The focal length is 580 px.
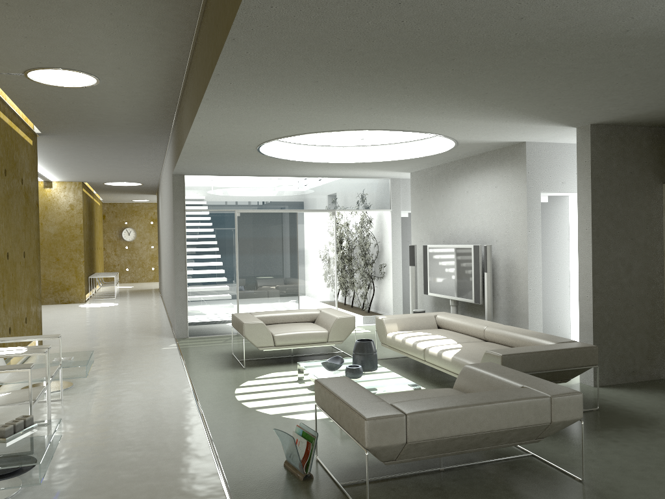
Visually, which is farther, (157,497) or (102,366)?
(102,366)

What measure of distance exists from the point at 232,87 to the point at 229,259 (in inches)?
227

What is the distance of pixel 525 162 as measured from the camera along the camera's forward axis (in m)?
6.91

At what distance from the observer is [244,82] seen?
162 inches

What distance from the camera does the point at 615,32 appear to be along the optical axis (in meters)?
3.26

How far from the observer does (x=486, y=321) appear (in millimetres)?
6663

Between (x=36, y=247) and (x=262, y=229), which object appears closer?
(x=36, y=247)

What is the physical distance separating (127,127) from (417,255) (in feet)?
16.4

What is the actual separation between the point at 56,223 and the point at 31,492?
518 inches

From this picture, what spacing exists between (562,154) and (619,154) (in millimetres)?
1066

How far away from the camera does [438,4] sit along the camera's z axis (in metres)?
2.82

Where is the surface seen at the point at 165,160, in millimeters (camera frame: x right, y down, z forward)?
(-3425, -1836, 11840)

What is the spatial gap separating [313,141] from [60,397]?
458cm

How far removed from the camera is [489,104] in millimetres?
4959

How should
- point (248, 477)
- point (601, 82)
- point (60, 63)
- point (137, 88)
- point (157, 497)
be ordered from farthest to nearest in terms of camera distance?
point (137, 88) > point (60, 63) > point (601, 82) > point (248, 477) > point (157, 497)

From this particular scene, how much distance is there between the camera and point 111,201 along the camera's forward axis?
23037 millimetres

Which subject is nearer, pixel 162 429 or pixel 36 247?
pixel 162 429

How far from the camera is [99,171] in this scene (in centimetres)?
1363

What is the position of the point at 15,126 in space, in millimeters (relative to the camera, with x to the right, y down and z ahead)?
(-4131, -1603, 7500)

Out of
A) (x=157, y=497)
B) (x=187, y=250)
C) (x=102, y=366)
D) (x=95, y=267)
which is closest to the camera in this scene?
(x=157, y=497)

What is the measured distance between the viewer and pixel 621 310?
19.8 feet

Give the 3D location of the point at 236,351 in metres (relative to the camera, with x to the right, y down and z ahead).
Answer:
(-1.37, 1.46, 8.23)

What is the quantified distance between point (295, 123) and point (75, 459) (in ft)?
11.3
